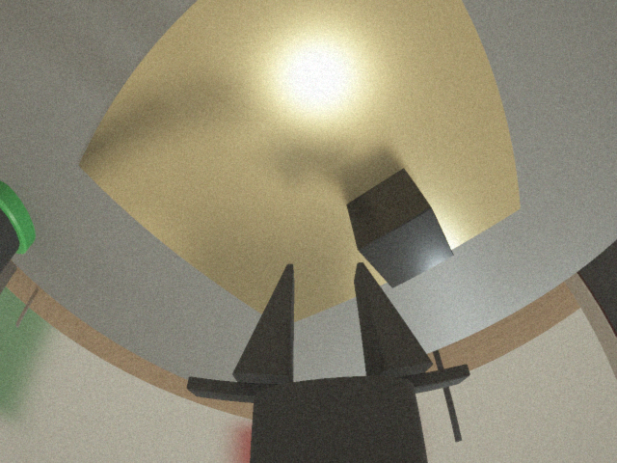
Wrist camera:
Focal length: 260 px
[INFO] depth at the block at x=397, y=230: 12.7 centimetres.
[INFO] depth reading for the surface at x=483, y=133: 13.6 centimetres.
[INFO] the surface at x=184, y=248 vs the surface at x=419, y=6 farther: The surface at x=184, y=248.
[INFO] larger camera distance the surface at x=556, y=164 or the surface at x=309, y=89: The surface at x=556, y=164.
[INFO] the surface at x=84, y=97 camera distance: 11.0 centimetres.
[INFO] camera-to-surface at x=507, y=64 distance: 10.5 centimetres.
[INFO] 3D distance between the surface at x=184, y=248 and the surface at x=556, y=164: 32.1 centimetres.
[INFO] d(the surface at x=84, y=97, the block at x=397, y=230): 21.1 centimetres.
